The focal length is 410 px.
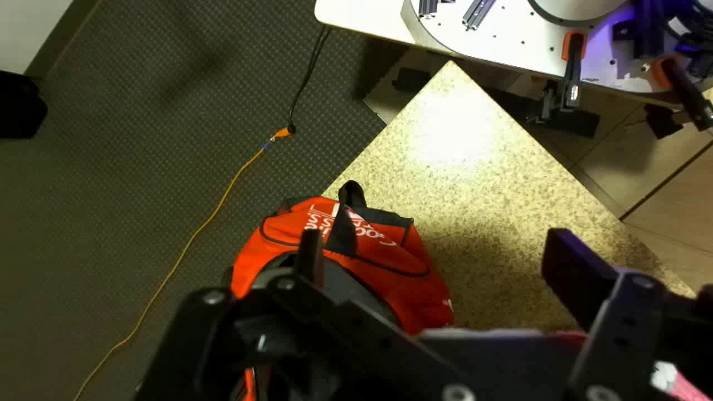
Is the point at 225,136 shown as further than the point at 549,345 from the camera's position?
Yes

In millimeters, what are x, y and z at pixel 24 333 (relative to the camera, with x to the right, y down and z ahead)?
(-1635, 643, 1996)

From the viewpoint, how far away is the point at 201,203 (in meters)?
1.75

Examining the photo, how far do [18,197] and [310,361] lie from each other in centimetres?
241.9

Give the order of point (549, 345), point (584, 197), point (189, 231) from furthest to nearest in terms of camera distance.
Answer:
point (189, 231) → point (584, 197) → point (549, 345)

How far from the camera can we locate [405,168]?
2.181 feet

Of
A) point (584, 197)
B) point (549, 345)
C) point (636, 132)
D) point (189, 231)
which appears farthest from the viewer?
point (189, 231)

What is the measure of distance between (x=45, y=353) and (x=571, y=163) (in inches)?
97.83

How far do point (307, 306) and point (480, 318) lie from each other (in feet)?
2.02

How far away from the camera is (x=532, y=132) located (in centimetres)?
141.6

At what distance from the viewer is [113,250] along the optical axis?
1.85 m

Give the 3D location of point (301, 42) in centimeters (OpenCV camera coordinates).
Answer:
(-22.6, -62.7, 160.3)

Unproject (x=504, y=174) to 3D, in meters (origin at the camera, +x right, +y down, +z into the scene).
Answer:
(0.226, -0.043, 0.635)

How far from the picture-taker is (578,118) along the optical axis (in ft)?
4.36

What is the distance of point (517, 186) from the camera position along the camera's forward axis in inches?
24.89

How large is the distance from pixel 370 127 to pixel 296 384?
1519 mm

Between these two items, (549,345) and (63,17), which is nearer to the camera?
(549,345)

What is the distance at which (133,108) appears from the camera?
5.785ft

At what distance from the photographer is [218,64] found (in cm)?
167.3

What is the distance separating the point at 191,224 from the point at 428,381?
1.85 meters

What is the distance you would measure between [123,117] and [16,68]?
0.44m

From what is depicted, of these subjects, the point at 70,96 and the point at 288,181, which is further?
the point at 70,96

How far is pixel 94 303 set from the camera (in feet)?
6.24
